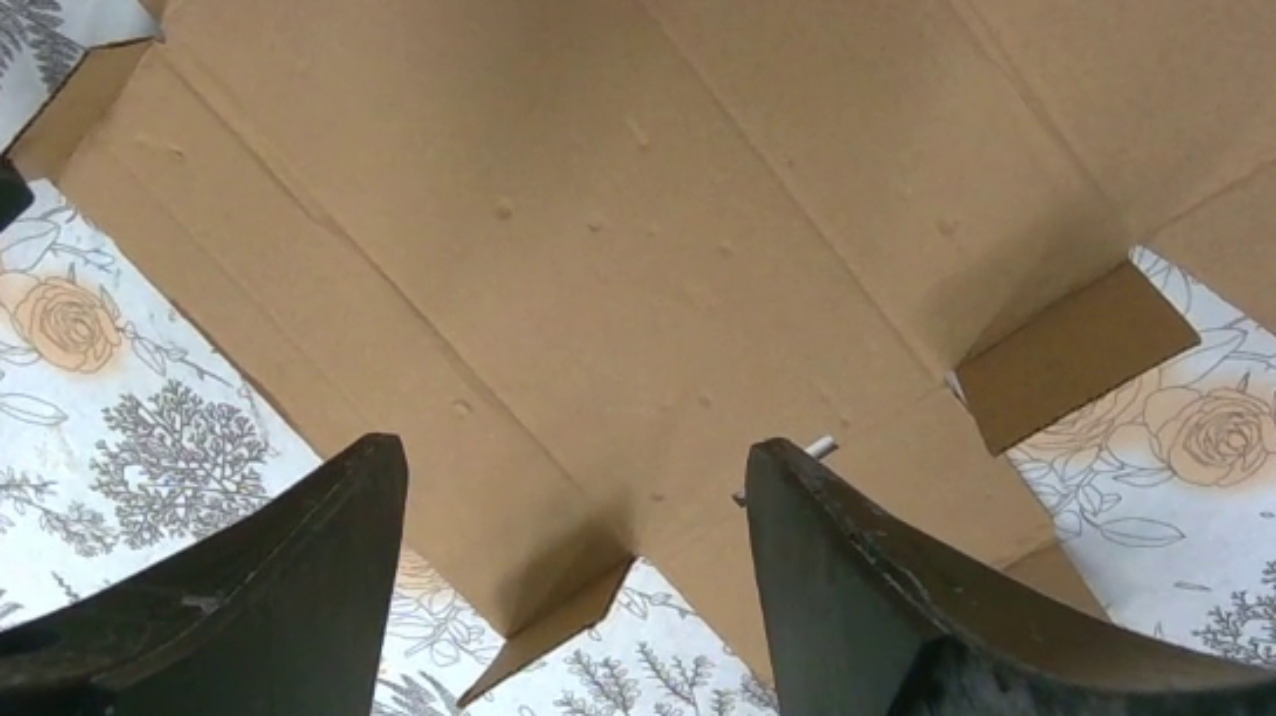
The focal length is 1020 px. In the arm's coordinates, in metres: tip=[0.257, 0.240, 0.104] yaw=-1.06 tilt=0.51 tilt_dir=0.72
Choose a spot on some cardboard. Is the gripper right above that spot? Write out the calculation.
Cardboard: at (682, 113)
Going straight down, the gripper lands at: (626, 254)
Offset right in the image ≈ 0.012 m
Offset up in the image ≈ 0.034 m
Image right, in the arm's axes = (cos(yaw), sin(yaw)) = (cos(-1.06), sin(-1.06)) = (0.489, -0.872)
Image up, in the arm's axes = (-sin(yaw), cos(yaw)) = (0.872, 0.489)
Move = offset right × image right + offset up × image up = 0.012 × (0.489, -0.872) + 0.034 × (0.872, 0.489) = (0.036, 0.006) m
Goal = tip + move = (0.257, 0.240) + (0.036, 0.006) = (0.293, 0.246) m
Distance to move = √(0.036² + 0.006²) = 0.036 m
Lined up (within 0.02 m)? 0.036 ≥ 0.02, so no
